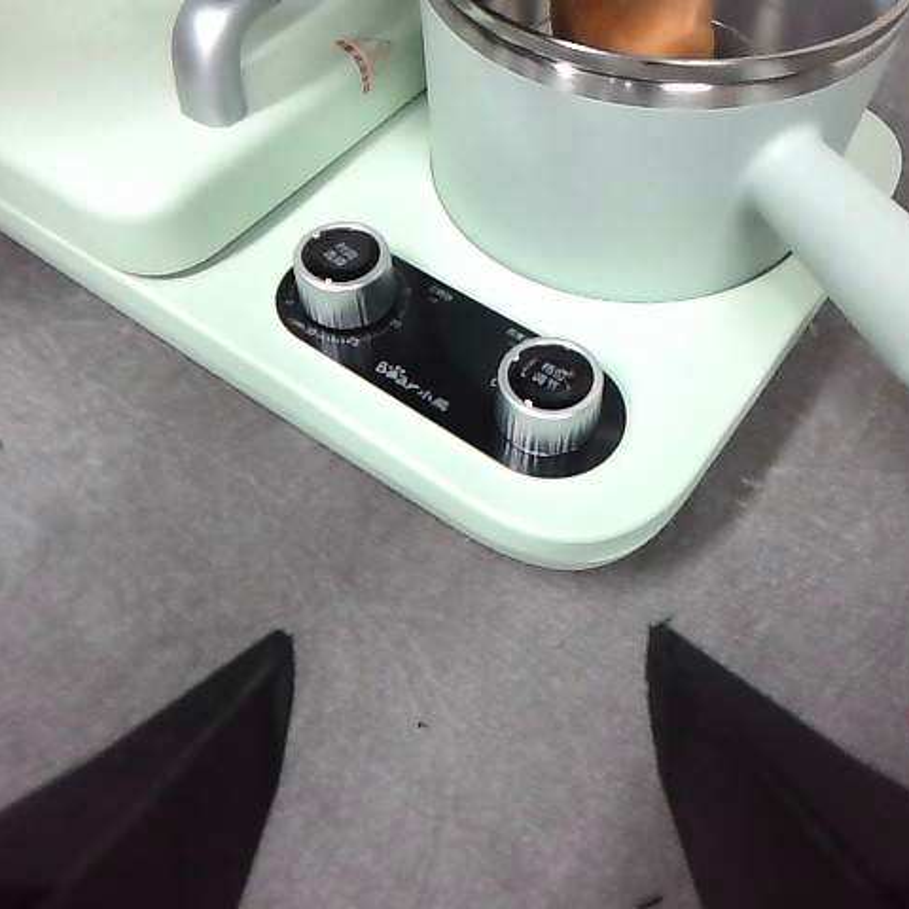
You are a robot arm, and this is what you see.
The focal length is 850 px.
If the orange-brown potato started tipping sideways toward the knob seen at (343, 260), which side of the orange-brown potato, left or right as the camera sees it, would need a brace?
=> left
Which is horizontally closer to the left edge of the image, the knob or the orange-brown potato?
=> the knob
